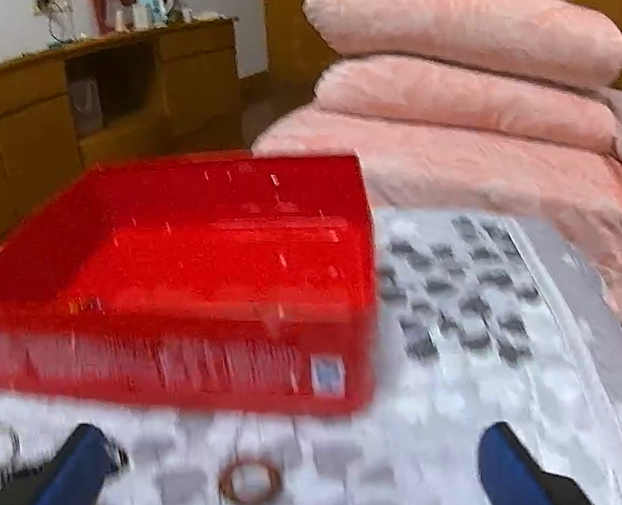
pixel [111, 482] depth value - 7.8 in
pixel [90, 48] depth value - 66.7 in
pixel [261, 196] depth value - 16.5 in
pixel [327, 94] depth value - 38.5 in
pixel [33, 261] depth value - 12.4 in
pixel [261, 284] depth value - 13.9 in
